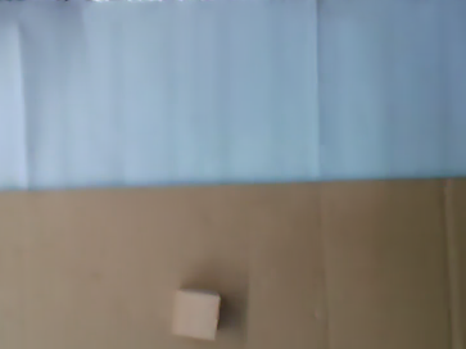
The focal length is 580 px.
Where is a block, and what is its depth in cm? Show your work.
Location: (195, 318)
Edges: (193, 338), (198, 290)
Span in the image = √((198 - 193)² + (338 - 290)²) = 48 px
True span ≈ 3.2 cm
Depth = focal length × true span / span in the image = 580 × 3.2 / 48 = 38.7 cm
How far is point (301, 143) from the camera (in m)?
0.422
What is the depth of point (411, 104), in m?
0.420
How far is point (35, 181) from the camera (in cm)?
42.7
